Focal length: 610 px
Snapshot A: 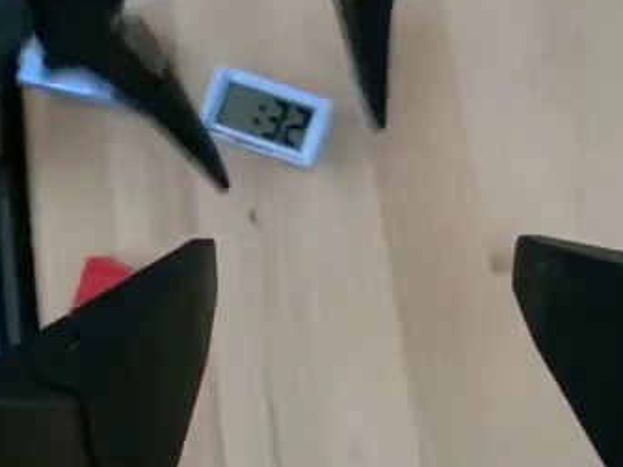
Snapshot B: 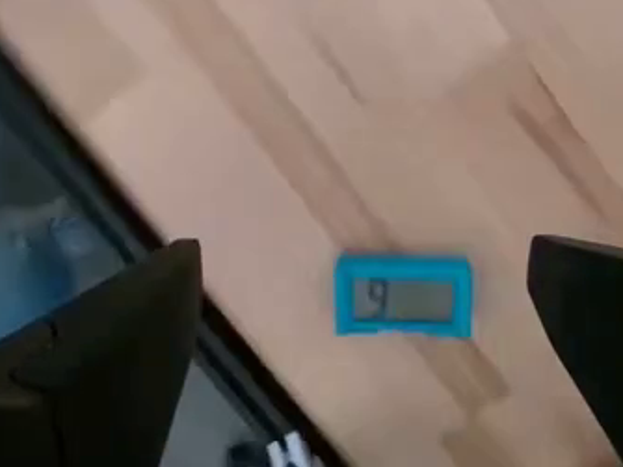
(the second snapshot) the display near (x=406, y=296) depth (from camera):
11 in.
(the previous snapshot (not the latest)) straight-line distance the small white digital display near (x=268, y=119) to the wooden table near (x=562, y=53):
6 in.
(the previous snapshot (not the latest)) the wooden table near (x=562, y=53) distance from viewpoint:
11 in.
